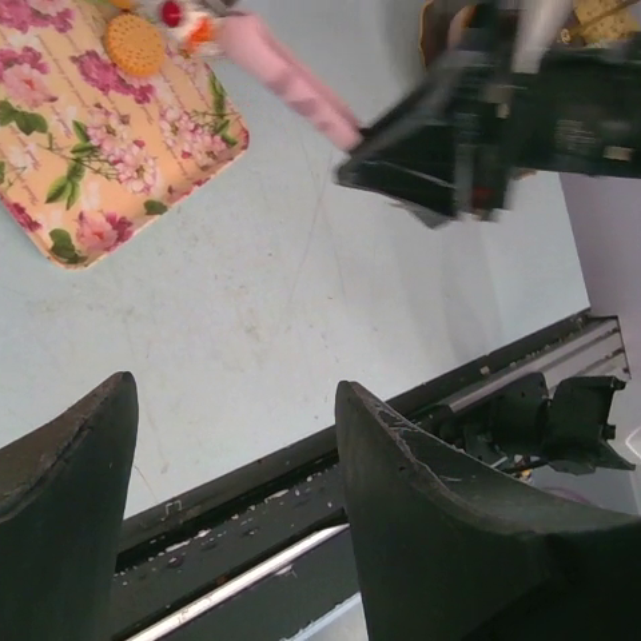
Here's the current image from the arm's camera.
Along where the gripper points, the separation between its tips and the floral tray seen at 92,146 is 0.300m.
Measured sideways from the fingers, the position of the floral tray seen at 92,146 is 0.109m left.
